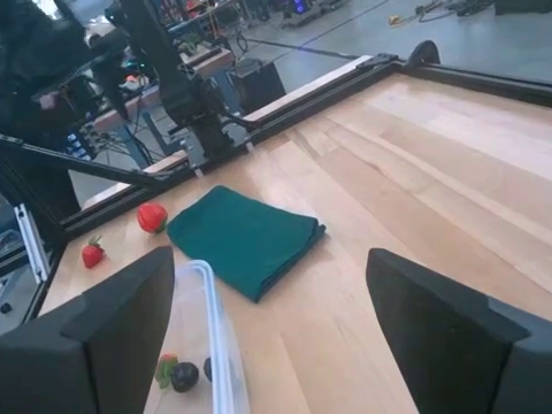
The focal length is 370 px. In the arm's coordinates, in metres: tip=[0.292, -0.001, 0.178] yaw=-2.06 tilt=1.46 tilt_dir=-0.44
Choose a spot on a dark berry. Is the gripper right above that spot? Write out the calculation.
Dark berry: at (185, 373)
Where the gripper would land: below the picture
Error right in the picture ≈ -0.139 m
Error up in the picture ≈ 0.121 m
Picture right, in the arm's axes = (cos(yaw), sin(yaw)) = (cos(-2.06), sin(-2.06)) = (-0.470, -0.883)
Picture up, in the arm's axes = (-sin(yaw), cos(yaw)) = (0.883, -0.470)
Move = error right · picture right + error up · picture up = -0.139 · (-0.470, -0.883) + 0.121 · (0.883, -0.470) = (0.172, 0.066) m
New position = tip + move = (0.292, -0.001) + (0.172, 0.066) = (0.464, 0.065) m
Distance to move = √(0.172² + 0.066²) = 0.184 m
Lined up (within 0.02 m)? 0.184 ≥ 0.02, so no
